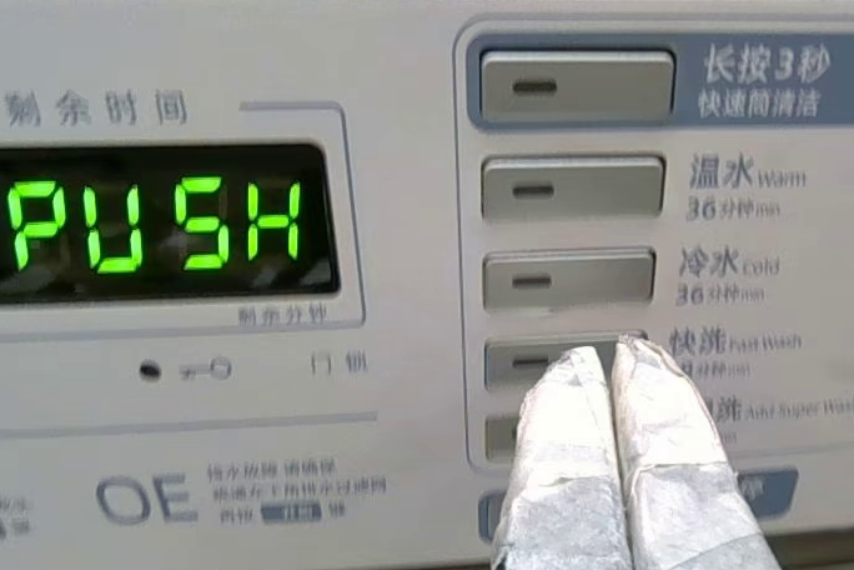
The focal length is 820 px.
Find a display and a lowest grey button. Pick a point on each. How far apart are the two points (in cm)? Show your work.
Display: at (91, 221), depth ≈ 12.7 cm
Lowest grey button: at (534, 188), depth ≈ 13.2 cm
Difference across the image ≈ 6.9 cm
Depth difference = 13.2 - 12.7 = 0.5 cm
Total distance = sqrt(difference across the image^2 + depth difference^2) = sqrt(6.9^2 + 0.5^2) = 6.9 cm
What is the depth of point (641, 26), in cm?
12.0
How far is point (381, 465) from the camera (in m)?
0.158
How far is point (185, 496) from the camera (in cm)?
15.6
